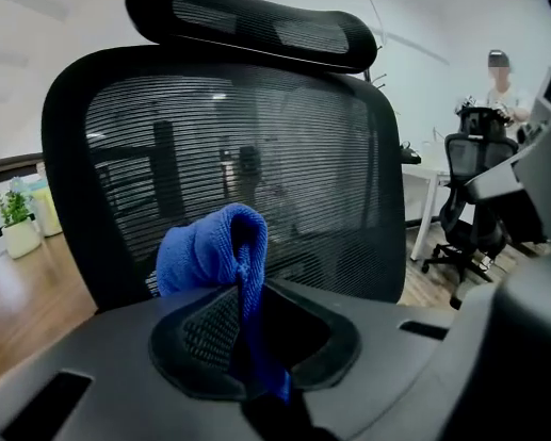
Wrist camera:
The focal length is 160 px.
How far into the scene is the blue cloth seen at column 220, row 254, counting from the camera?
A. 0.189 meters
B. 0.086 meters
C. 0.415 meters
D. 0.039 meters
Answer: B. 0.086 meters
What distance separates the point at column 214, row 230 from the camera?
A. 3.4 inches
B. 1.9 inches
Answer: A. 3.4 inches
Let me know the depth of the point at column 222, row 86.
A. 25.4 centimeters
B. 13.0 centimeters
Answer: B. 13.0 centimeters
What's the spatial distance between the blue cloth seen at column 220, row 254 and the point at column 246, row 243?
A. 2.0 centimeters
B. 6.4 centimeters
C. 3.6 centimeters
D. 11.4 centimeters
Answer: A. 2.0 centimeters
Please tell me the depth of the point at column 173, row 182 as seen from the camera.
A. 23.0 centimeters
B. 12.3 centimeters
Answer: B. 12.3 centimeters
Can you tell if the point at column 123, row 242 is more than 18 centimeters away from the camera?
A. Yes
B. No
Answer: B. No
